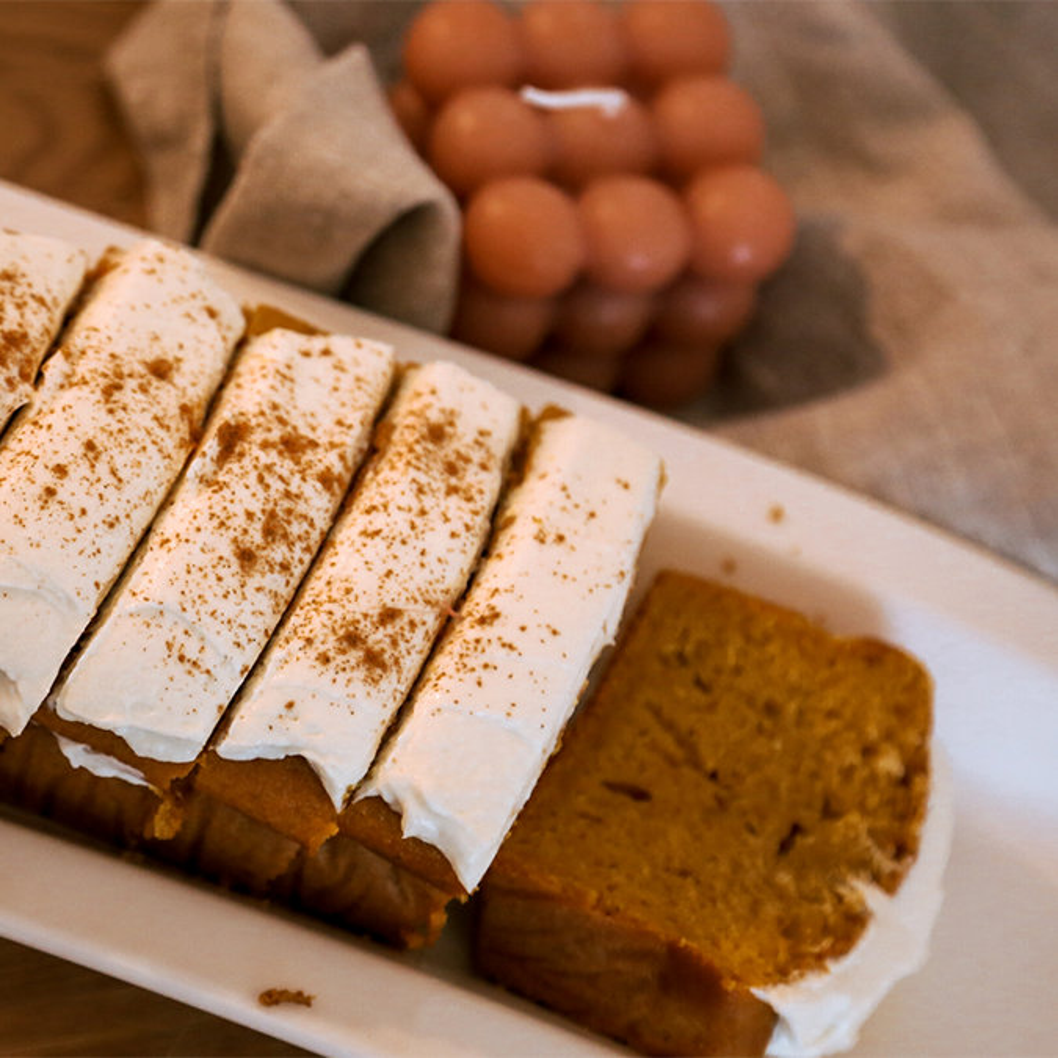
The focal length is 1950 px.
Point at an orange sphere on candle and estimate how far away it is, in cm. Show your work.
Position in the image: (524, 237)
Edges: (475, 193), (572, 281)
Apparent size = sqrt((572 - 475)^2 + (281 - 193)^2) = 131 px
Physical size ≈ 2.4 cm
Distance = focal length * physical size / apparent size = 1950 * 2.4 / 131 = 35.7 cm
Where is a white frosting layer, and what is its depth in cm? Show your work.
Position in the image: (522, 643)
Edges: (428, 840), (616, 436)
Apparent size = sqrt((616 - 428)^2 + (840 - 436)^2) = 446 px
Physical size ≈ 6.8 cm
Distance = focal length * physical size / apparent size = 1950 * 6.8 / 446 = 29.7 cm
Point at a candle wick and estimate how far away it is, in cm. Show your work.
Position in the image: (576, 99)
Edges: (519, 94), (627, 101)
Apparent size = sqrt((627 - 519)^2 + (101 - 94)^2) = 108 px
Physical size ≈ 2.1 cm
Distance = focal length * physical size / apparent size = 1950 * 2.1 / 108 = 37.9 cm
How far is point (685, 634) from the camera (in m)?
0.350
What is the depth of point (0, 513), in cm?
28.1
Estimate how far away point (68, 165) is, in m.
0.406
